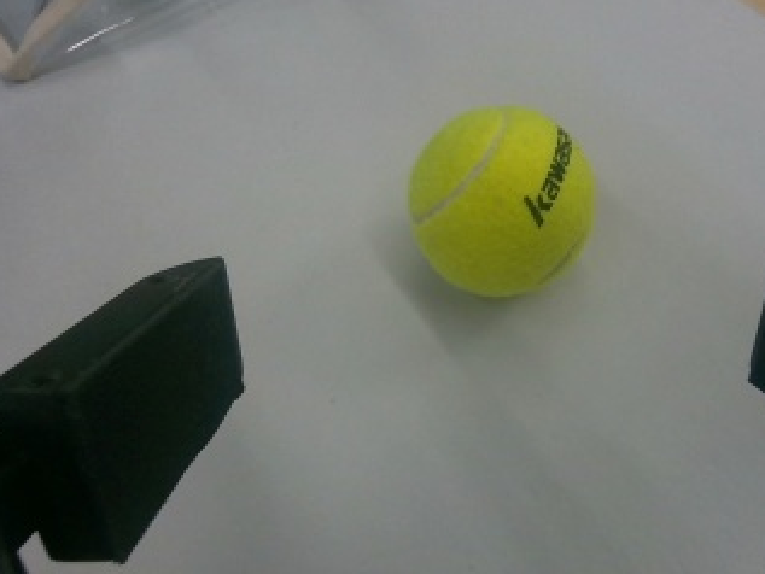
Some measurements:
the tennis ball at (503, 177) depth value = 0.159m
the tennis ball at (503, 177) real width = 0.060m
